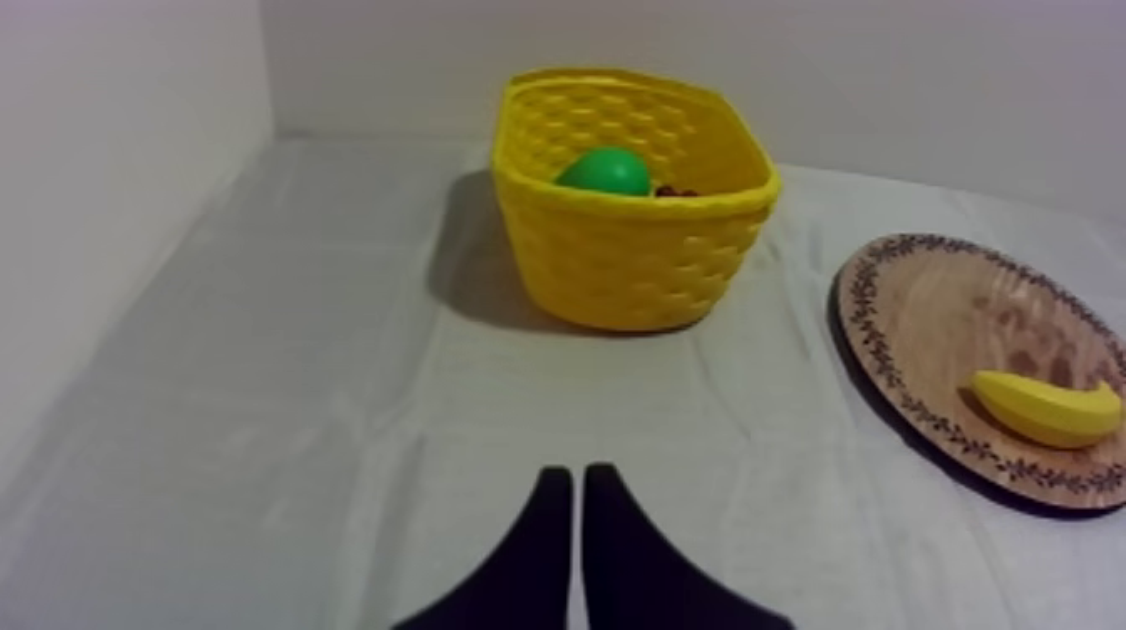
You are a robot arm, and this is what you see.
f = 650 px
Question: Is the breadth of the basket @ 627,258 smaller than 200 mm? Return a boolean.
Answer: True

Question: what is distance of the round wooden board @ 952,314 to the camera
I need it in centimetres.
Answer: 46.3 cm.

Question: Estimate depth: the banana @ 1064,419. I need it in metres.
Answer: 0.339 m.

